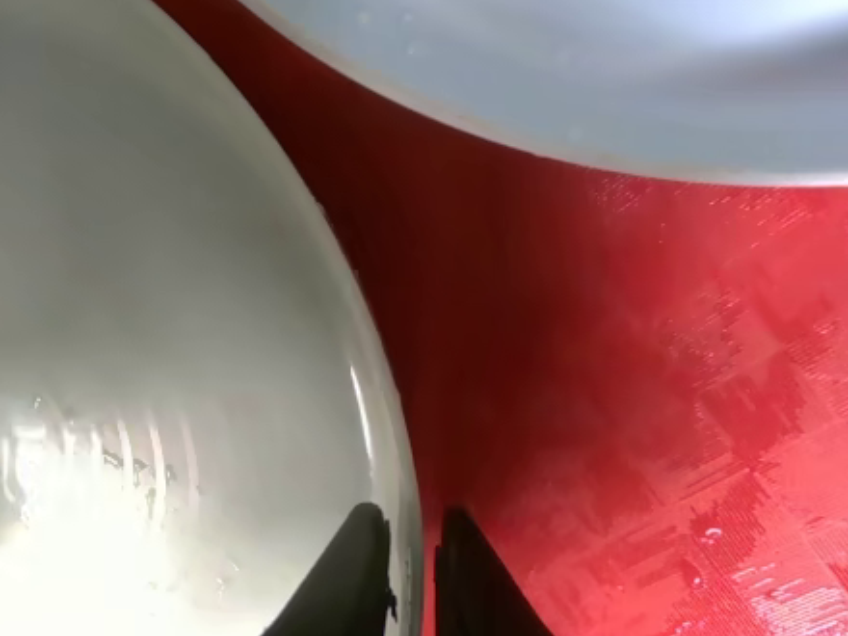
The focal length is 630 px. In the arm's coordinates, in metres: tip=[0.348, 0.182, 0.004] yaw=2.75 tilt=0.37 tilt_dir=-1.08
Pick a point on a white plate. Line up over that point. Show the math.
White plate: at (135, 394)
Going straight down, the gripper lands at: (420, 510)
Gap right in the image ≈ -0.053 m
Gap up in the image ≈ 0.015 m
Image right, in the arm's axes = (cos(yaw), sin(yaw)) = (cos(2.75), sin(2.75)) = (-0.924, 0.382)
Image up, in the arm's axes = (-sin(yaw), cos(yaw)) = (-0.382, -0.924)
Move = gap right × image right + gap up × image up = -0.053 × (-0.924, 0.382) + 0.015 × (-0.382, -0.924) = (0.043, -0.034) m
Target = tip + move = (0.348, 0.182) + (0.043, -0.034) = (0.391, 0.148) m
Length of the move = √(0.043² + (-0.034)²) = 0.055 m
Lined up to begin with (within 0.02 m)? 0.055 ≥ 0.02, so no
